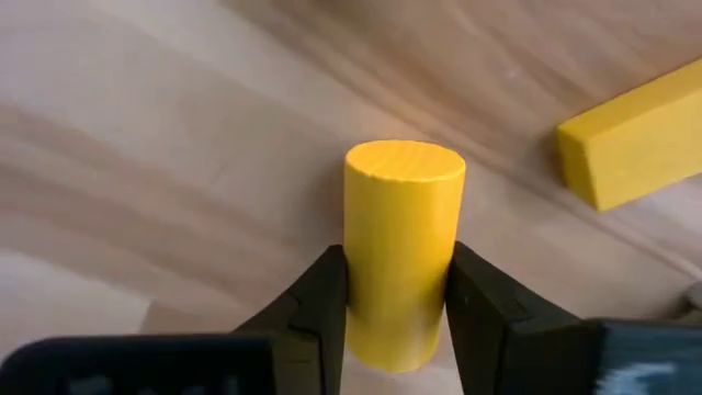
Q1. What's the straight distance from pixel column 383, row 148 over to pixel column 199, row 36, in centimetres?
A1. 5.7 cm

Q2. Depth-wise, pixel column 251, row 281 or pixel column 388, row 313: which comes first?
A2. pixel column 388, row 313

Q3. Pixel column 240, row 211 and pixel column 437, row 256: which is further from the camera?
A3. pixel column 240, row 211

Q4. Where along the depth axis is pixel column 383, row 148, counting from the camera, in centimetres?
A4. 9.7 cm

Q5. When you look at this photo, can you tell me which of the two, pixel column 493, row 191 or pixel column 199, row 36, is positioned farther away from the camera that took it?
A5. pixel column 493, row 191

